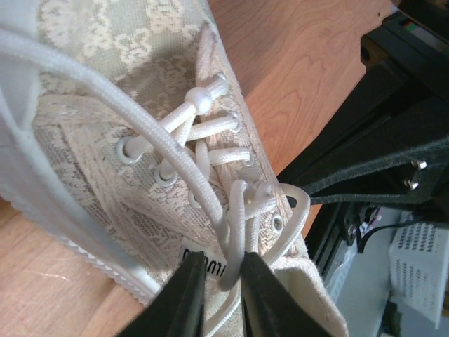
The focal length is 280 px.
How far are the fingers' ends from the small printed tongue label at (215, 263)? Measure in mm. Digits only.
10
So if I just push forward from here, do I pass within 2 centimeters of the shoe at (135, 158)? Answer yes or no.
No
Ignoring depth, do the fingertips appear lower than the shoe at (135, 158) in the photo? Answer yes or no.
Yes
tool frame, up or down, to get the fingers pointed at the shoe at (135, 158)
up
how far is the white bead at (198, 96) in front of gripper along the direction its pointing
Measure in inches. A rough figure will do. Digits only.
1
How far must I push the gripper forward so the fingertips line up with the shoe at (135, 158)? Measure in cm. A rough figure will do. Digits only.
1
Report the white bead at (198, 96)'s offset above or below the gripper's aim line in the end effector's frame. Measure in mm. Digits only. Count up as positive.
55
